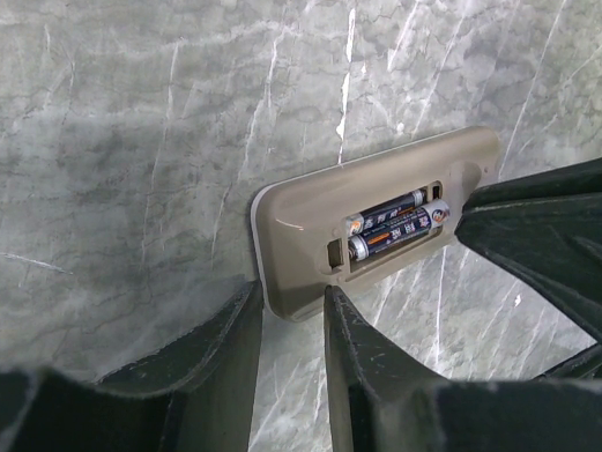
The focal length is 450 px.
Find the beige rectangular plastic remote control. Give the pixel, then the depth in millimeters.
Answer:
(302,231), 144 millimeters

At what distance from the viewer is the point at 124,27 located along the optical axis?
0.12 meters

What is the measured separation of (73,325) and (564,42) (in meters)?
0.29

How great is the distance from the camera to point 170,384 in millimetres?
69

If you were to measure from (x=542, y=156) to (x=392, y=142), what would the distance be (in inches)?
5.48

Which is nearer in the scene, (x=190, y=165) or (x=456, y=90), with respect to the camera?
(x=190, y=165)

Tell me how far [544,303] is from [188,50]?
306 millimetres

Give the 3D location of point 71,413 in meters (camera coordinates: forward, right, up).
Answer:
(0.037, -0.019, -0.016)

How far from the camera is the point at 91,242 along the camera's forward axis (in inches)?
4.98

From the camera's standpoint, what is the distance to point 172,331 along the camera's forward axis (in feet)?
0.48

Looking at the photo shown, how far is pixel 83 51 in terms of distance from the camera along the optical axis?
116 mm

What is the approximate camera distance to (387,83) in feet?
0.60

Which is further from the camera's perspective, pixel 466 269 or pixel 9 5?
pixel 466 269

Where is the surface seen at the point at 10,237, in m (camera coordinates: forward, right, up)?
(0.114, -0.073, -0.003)

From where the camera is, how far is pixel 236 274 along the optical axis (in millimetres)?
157

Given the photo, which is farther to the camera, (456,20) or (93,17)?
(456,20)

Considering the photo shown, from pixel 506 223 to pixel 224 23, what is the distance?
10.8 cm

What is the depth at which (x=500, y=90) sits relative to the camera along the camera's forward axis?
0.766 feet
